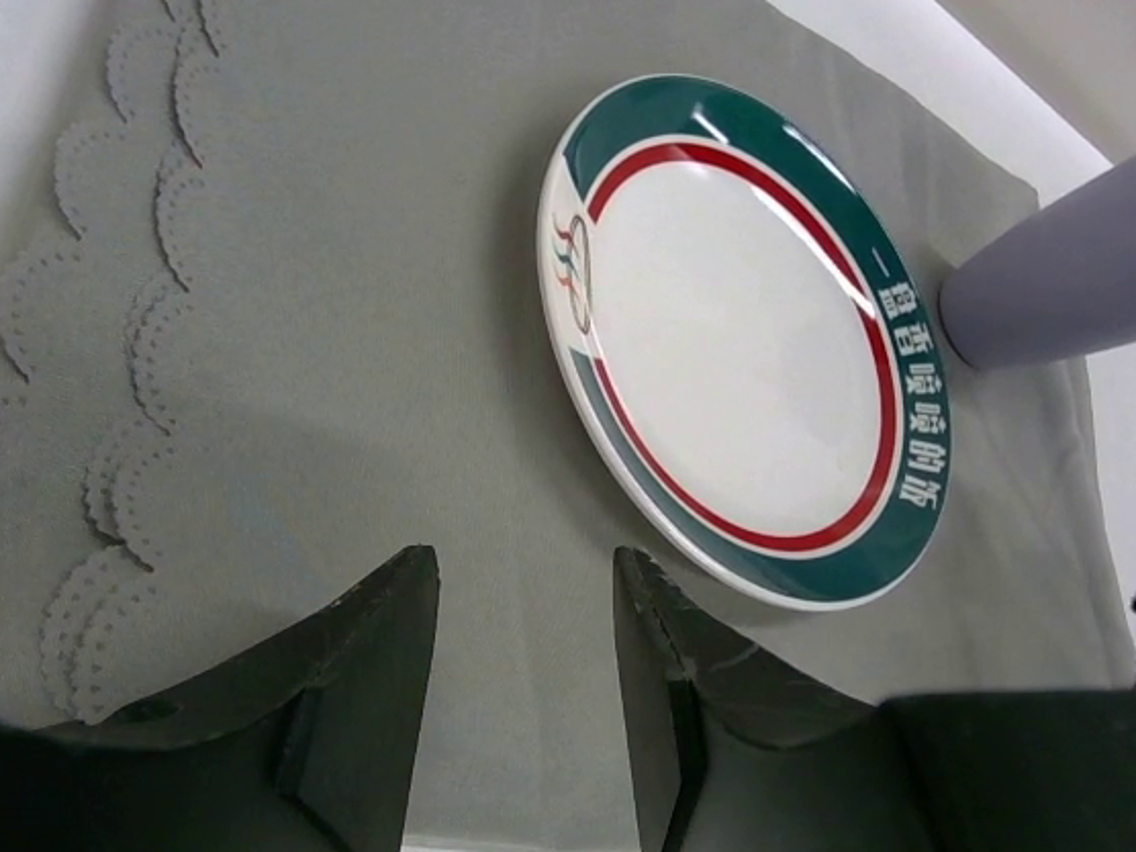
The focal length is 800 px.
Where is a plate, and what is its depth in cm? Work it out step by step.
Location: (746, 344)
Edge pixels: (615, 87), (872, 600)
Apparent size = √((872 - 615)² + (600 - 87)²) = 574 px
Physical size ≈ 19.4 cm
Depth = focal length · physical size / apparent size = 800 · 19.4 / 574 = 27.0 cm
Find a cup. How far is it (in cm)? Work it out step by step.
Location: (1094, 262)
Edge pixels: (1062, 197), (1105, 350)
Apparent size = √((1105 - 1062)² + (350 - 197)²) = 159 px
Physical size ≈ 7.1 cm
Depth = focal length · physical size / apparent size = 800 · 7.1 / 159 = 35.7 cm
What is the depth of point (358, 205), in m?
0.220
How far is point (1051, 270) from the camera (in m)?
0.347
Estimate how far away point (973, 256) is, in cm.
38.8
